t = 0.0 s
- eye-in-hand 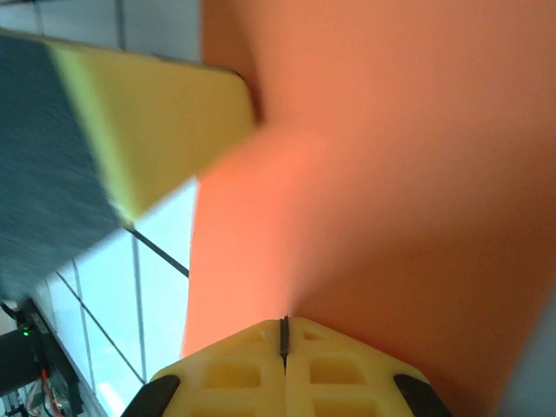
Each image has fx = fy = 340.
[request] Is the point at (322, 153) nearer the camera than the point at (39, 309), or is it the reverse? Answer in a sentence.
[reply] Comparing the point at (322, 153) with the point at (39, 309), the nearer to the camera is the point at (322, 153).
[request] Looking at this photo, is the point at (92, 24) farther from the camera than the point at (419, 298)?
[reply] Yes.
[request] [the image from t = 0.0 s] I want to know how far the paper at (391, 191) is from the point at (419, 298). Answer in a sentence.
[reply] Between the paper at (391, 191) and the point at (419, 298), the distance is 0.023 m.
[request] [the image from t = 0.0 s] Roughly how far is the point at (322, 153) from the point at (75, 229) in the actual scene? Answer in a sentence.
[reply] A string stretched from the point at (322, 153) to the point at (75, 229) would measure 0.057 m.
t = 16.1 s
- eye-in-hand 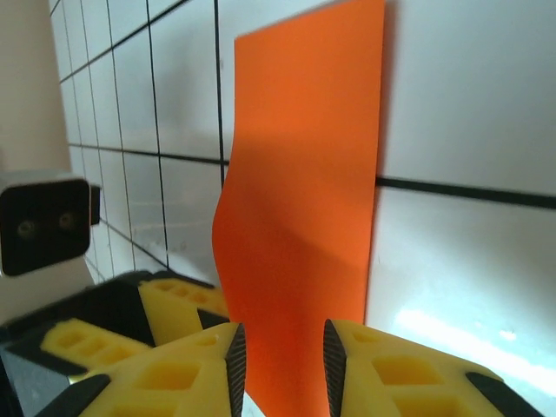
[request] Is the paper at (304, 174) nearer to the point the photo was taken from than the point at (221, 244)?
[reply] Yes.
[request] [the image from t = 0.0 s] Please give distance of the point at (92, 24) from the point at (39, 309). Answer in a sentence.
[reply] Taking depth into account, the point at (92, 24) and the point at (39, 309) are 0.376 m apart.
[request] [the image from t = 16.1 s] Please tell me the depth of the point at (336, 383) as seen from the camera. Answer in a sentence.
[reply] Relative to the camera, the point at (336, 383) sits at a depth of 0.086 m.
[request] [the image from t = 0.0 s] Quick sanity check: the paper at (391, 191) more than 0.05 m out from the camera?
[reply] Yes.
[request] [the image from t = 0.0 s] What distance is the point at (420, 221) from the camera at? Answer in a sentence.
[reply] From the lens, the point at (420, 221) is about 0.067 m away.
